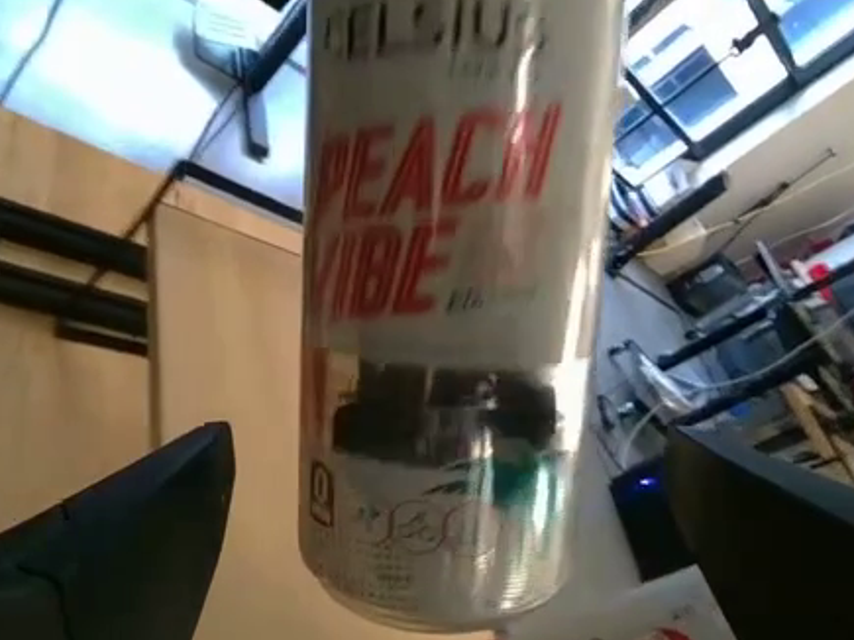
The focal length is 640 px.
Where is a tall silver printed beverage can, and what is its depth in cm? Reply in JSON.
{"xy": [464, 75], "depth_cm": 9.2}
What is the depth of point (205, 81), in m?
2.31
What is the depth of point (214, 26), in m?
2.58
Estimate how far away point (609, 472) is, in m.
2.94
